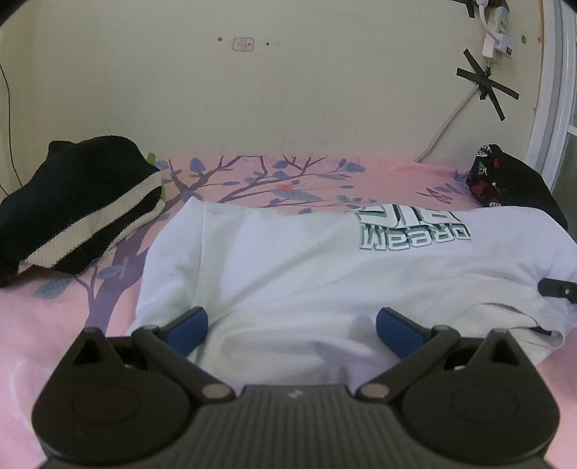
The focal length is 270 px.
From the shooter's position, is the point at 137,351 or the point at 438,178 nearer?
the point at 137,351

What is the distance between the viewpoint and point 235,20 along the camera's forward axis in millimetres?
298

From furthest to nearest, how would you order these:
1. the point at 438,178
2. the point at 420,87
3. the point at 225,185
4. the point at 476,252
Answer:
1. the point at 438,178
2. the point at 420,87
3. the point at 225,185
4. the point at 476,252

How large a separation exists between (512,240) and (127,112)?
0.56 metres

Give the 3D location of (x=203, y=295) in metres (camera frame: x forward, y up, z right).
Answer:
(0.136, -0.025, -0.048)

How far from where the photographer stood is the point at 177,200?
295 millimetres

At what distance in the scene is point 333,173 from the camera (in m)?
0.43

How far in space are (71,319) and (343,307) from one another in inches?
7.30

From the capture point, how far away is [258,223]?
0.17 meters

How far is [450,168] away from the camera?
0.50 metres

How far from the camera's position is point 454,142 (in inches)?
18.63

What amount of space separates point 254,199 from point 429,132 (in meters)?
0.39

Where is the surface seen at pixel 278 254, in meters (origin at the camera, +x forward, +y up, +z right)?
(0.161, -0.004, -0.009)

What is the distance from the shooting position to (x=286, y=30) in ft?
1.06

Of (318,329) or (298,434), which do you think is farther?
(318,329)

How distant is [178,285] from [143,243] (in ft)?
0.40

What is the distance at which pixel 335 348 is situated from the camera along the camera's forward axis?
5.34 inches

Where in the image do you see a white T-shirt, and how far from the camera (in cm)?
(307, 267), 16.6 cm
